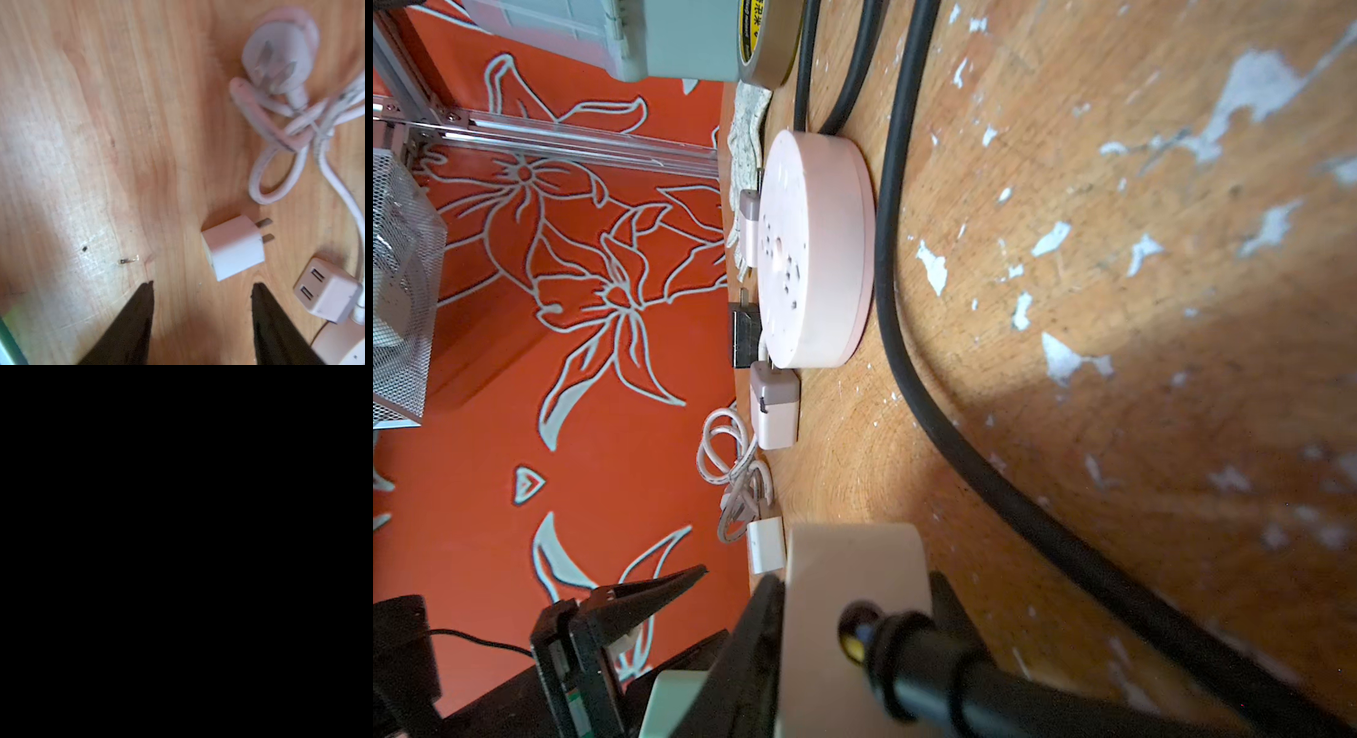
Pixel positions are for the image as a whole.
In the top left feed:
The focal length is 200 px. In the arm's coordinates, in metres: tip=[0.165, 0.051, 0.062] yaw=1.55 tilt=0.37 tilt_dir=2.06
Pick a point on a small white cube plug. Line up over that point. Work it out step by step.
Small white cube plug: at (232, 249)
Spot straight below the gripper: (176, 235)
Gap right in the picture ≈ 0.030 m
Gap up in the picture ≈ -0.002 m
Picture right, in the arm's axes = (cos(yaw), sin(yaw)) = (cos(1.55), sin(1.55)) = (0.021, 1.000)
Picture up, in the arm's axes = (-sin(yaw), cos(yaw)) = (-1.000, 0.021)
Move = gap right × picture right + gap up × picture up = 0.030 × (0.021, 1.000) + (-0.002) × (-1.000, 0.021) = (0.003, 0.030) m
New position = tip + move = (0.165, 0.051) + (0.003, 0.030) = (0.168, 0.081) m
Distance to move = √(0.003² + 0.030²) = 0.030 m
Lined up before moving (within 0.02 m)? 0.030 ≥ 0.02, so no
